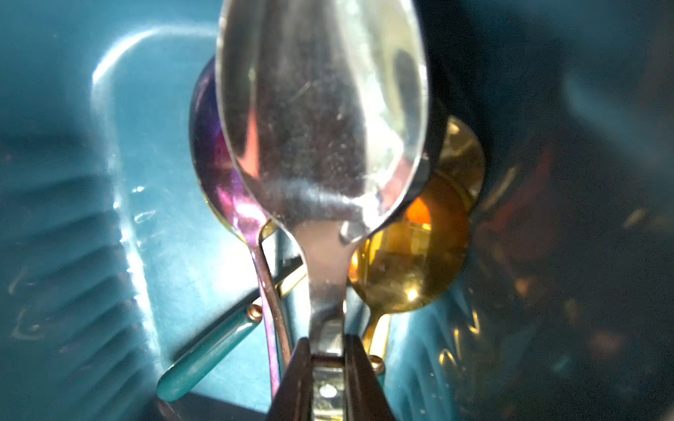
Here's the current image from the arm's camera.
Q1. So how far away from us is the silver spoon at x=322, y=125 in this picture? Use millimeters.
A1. About 66 millimeters from the camera.

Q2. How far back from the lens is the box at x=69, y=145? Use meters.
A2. I'd say 0.098 meters.

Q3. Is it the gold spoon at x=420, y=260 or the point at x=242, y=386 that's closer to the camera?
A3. The gold spoon at x=420, y=260 is closer to the camera.

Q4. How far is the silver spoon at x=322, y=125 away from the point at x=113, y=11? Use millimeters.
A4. About 83 millimeters.

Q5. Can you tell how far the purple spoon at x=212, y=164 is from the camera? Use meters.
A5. Close to 0.085 meters.

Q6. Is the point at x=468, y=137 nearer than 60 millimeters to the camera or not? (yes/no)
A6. No

